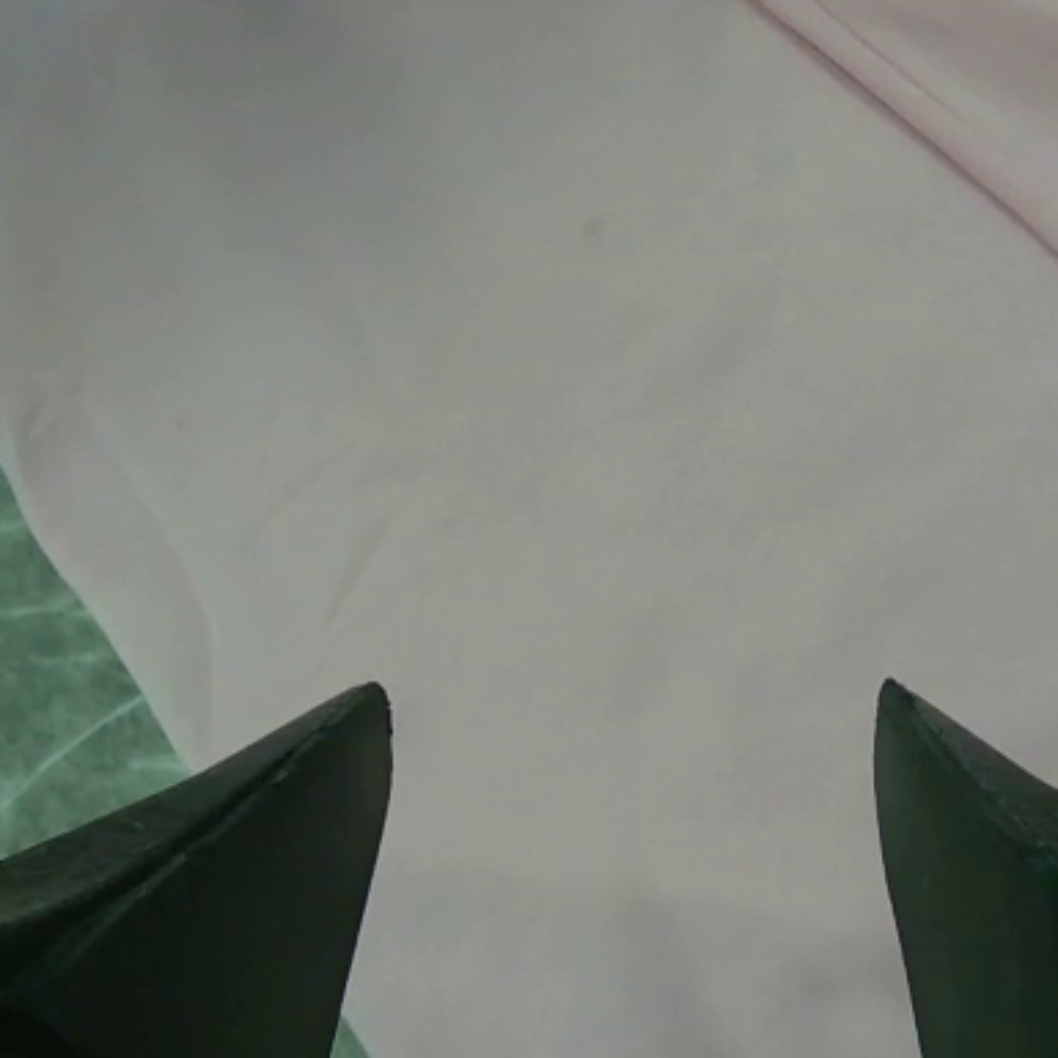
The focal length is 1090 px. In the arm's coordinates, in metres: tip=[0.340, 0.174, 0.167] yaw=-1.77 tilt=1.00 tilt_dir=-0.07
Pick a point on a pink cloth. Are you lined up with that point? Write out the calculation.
Pink cloth: pixel (438, 311)
Where the gripper would land if lowered vertically: (756, 710)
Gap right in the picture ≈ -0.097 m
Gap up in the picture ≈ 0.121 m
Picture right, in the arm's axes = (cos(yaw), sin(yaw)) = (cos(-1.77), sin(-1.77)) = (-0.198, -0.980)
Picture up, in the arm's axes = (-sin(yaw), cos(yaw)) = (0.980, -0.198)
Move = gap right · picture right + gap up · picture up = -0.097 · (-0.198, -0.980) + 0.121 · (0.980, -0.198) = (0.138, 0.071) m
New position = tip + move = (0.340, 0.174) + (0.138, 0.071) = (0.478, 0.245) m
Length of the move = √(0.138² + 0.071²) = 0.155 m
Lined up (within 0.02 m)? 0.155 ≥ 0.02, so no
